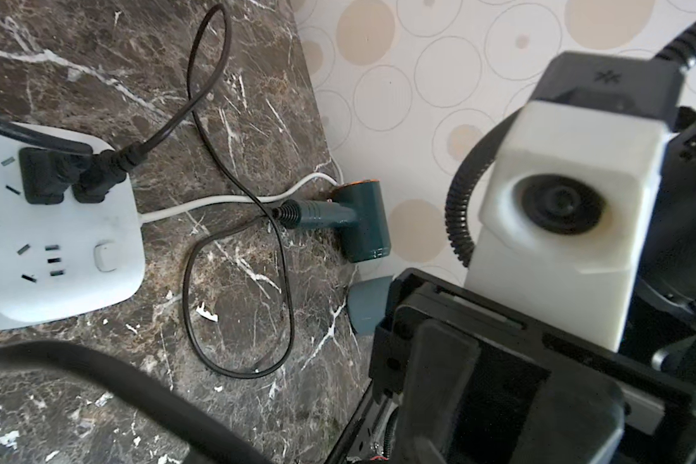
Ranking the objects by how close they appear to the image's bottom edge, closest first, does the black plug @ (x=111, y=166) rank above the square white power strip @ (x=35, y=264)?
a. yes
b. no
b. no
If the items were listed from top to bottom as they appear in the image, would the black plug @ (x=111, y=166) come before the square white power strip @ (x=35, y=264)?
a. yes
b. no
a. yes
